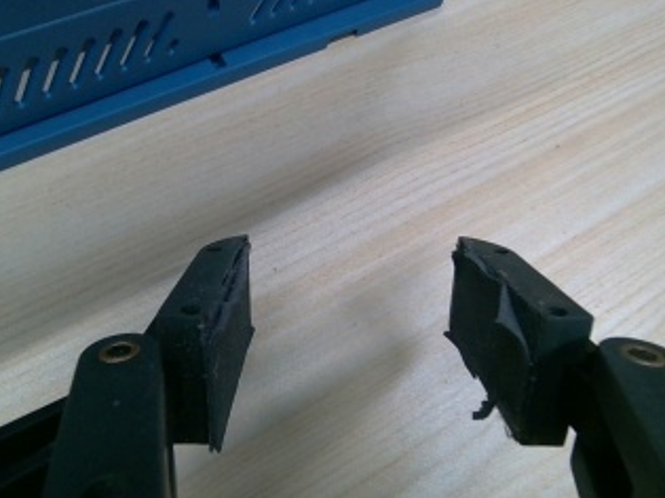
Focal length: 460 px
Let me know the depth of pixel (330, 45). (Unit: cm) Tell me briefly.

Measured from the camera, pixel (330, 45) is 15.0 centimeters away.

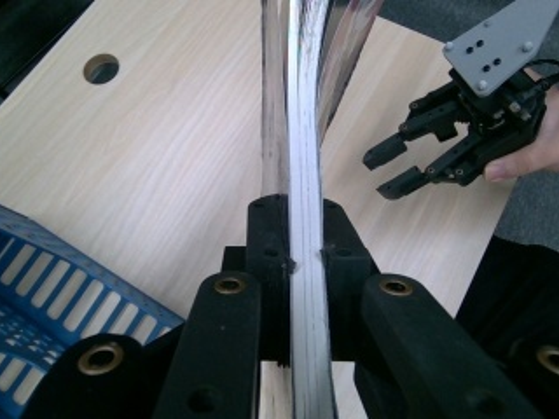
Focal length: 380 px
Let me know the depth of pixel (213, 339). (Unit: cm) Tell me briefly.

Measured from the camera, pixel (213, 339) is 6.0 centimeters away.

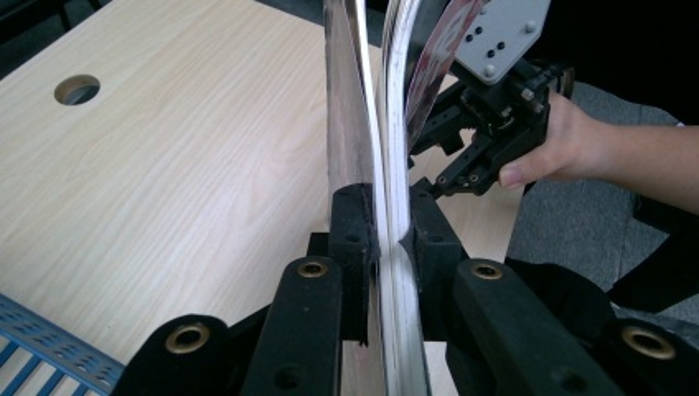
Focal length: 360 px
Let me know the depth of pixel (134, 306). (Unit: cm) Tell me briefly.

Measured from the camera, pixel (134, 306) is 31.3 centimeters away.

